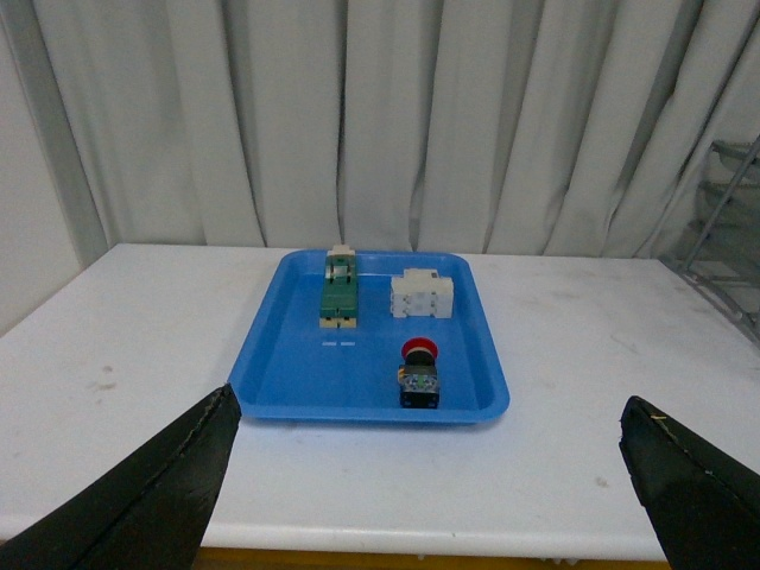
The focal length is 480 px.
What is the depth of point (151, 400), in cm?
46.5
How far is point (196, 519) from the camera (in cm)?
8.4
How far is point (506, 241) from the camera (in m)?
0.742
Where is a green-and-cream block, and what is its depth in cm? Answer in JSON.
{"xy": [340, 291], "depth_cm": 58.4}
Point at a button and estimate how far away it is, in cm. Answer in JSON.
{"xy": [417, 371], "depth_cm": 45.5}
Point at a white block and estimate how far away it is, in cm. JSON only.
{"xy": [422, 293], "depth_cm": 57.4}
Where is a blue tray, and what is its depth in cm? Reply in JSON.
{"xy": [298, 373], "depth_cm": 50.1}
